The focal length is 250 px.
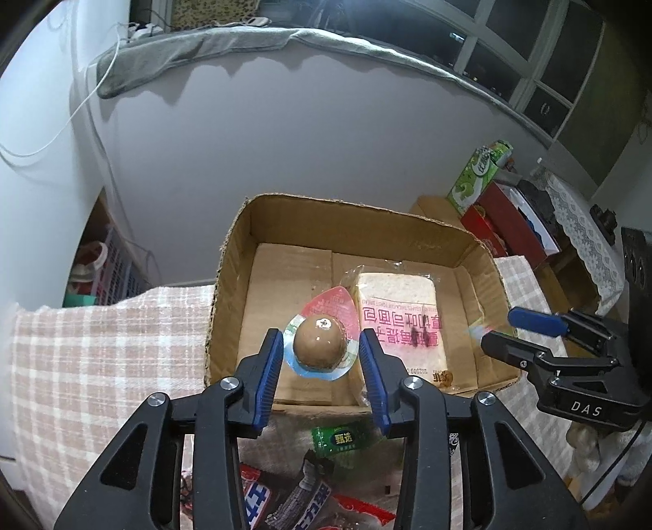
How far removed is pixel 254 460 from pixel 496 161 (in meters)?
0.915

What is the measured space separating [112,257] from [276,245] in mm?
600

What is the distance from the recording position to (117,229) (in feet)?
1.775

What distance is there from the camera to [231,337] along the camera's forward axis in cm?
17.6

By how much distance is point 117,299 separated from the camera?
0.541 metres

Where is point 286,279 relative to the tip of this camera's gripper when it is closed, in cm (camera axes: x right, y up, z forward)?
(-3.3, 2.8, 10.4)

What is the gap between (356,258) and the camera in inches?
10.49

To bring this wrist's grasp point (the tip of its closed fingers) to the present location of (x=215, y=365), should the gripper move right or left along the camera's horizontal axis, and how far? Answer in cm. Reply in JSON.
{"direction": "left", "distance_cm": 6.5}

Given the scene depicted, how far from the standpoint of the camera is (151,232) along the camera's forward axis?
0.617m

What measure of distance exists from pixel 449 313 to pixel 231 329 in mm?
220

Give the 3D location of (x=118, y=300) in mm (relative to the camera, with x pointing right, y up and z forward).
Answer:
(-585, -84, 544)

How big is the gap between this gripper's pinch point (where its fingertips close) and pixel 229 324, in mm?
81

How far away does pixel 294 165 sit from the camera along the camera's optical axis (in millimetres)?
586

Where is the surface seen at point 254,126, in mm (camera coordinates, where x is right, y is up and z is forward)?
(-147, 315, 469)

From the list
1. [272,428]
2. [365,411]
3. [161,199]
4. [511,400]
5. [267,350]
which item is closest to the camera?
[267,350]

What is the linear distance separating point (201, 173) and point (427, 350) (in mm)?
590

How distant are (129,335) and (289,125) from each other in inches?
19.95

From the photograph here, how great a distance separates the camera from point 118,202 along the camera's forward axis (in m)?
0.487

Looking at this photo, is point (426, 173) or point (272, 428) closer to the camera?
point (272, 428)

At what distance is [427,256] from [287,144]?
431mm

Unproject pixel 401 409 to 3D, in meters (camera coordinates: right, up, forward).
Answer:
(0.024, -0.042, 0.066)

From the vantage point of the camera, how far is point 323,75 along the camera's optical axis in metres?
0.403

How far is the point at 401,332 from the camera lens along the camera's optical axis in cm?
18.6

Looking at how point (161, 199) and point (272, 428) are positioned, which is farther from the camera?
point (161, 199)

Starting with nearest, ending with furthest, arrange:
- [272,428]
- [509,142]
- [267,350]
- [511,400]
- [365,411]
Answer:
[267,350] < [365,411] < [272,428] < [511,400] < [509,142]

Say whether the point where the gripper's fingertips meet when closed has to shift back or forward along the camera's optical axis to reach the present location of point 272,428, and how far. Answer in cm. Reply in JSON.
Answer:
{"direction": "forward", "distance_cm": 3.4}

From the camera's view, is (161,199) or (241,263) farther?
(161,199)
